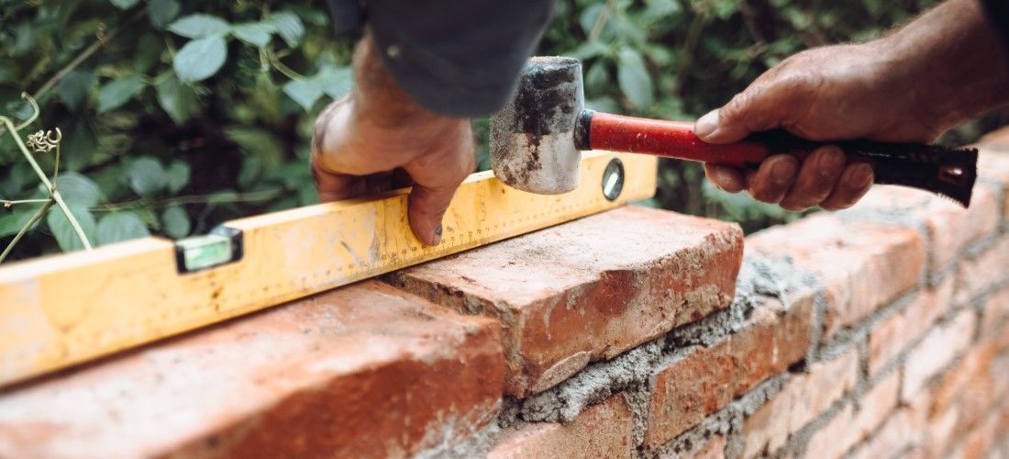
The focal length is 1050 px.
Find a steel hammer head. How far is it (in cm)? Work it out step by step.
Location: (540, 128)
Opposite edges: (526, 191), (556, 57)
Size in the image = √((556 - 526)² + (191 - 57)²) = 137 px
Physical size ≈ 8.2 cm
Distance from the camera = focal length × physical size / size in the image = 1050 × 8.2 / 137 = 62.8 cm
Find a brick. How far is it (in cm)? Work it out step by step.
Location: (588, 288)
Opposite edges: (389, 279), (739, 262)
Size in the image = √((739 - 389)² + (279 - 262)²) = 350 px
Physical size ≈ 20.3 cm
Distance from the camera = focal length × physical size / size in the image = 1050 × 20.3 / 350 = 60.9 cm
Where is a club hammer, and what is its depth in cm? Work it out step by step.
Location: (575, 129)
Opposite edges: (491, 121), (975, 170)
Size in the image = √((975 - 491)² + (170 - 121)²) = 486 px
Physical size ≈ 29.0 cm
Distance from the camera = focal length × physical size / size in the image = 1050 × 29.0 / 486 = 62.7 cm
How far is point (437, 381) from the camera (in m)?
0.517
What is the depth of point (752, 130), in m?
0.633
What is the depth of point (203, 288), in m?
0.509
